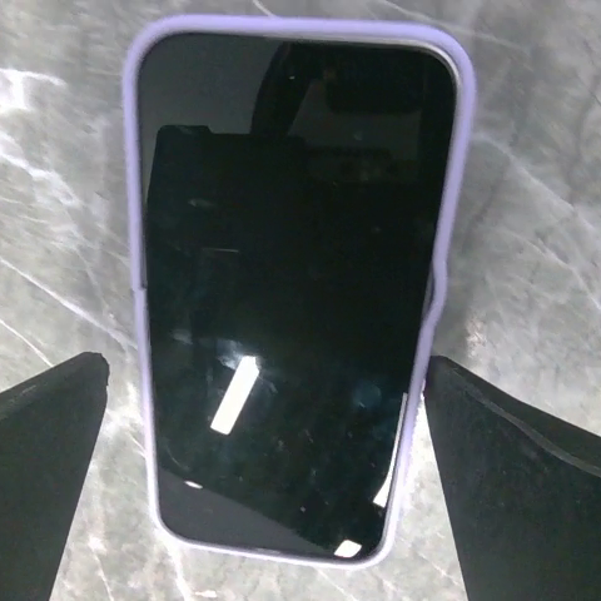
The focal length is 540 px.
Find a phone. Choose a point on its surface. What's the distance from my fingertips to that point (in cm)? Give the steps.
Where the fingertips would meet: at (261, 366), depth ≈ 14.9 cm
Phone: at (301, 115), depth ≈ 12.4 cm
Ahead = object depth − fingertip depth = 12.4 − 14.9 = -2.5 cm
Right of the fingertips ≈ 1.0 cm
Down from the fingertips ≈ -6.0 cm
Straight-line distance = √(ahead² + right² + down²) = √((-2.5)² + 1.0² + (-6.0)²) = 6.6 cm
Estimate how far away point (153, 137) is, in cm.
12.9
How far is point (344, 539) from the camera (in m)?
0.171
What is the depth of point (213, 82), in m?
0.123
